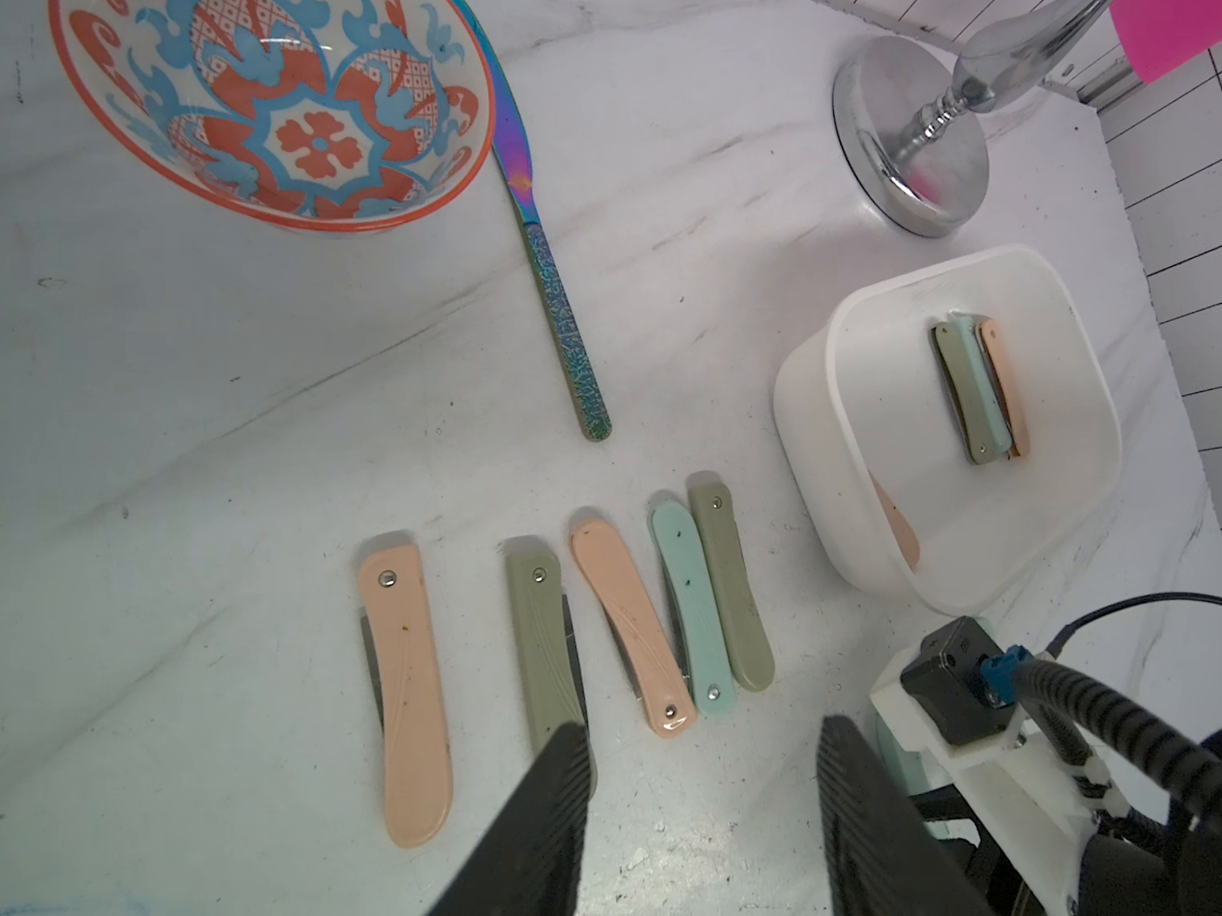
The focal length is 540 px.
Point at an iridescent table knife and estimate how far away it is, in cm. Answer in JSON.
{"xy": [513, 156], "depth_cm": 27.1}
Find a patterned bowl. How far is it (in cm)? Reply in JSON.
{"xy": [260, 65], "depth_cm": 21.6}
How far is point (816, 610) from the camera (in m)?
0.30
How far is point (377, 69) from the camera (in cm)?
23.3
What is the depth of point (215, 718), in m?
0.18
